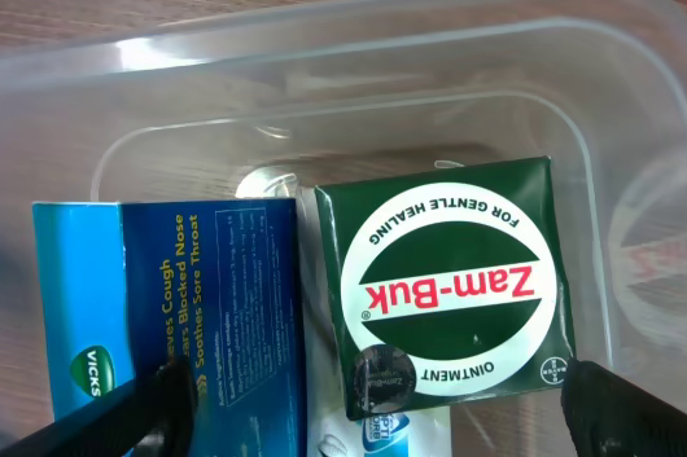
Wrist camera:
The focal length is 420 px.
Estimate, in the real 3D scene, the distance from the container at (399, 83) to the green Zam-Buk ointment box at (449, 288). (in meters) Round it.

0.09

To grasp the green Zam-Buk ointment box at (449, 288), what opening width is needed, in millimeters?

59

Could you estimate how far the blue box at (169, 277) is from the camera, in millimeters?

87

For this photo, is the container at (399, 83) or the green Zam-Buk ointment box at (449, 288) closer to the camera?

green Zam-Buk ointment box

